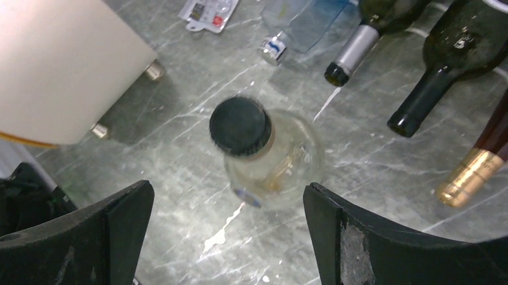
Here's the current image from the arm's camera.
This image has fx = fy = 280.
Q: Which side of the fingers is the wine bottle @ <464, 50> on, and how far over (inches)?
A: Just about 9.2 inches to the right.
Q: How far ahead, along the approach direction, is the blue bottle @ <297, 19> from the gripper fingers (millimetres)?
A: About 239 millimetres along the axis.
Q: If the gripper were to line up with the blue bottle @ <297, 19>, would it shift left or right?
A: The answer is right.
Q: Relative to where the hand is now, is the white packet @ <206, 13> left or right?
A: From what I can see, left.
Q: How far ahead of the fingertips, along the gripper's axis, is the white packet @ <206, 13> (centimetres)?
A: 36.1 centimetres.
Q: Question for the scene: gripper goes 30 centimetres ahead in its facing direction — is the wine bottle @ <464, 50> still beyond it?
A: no
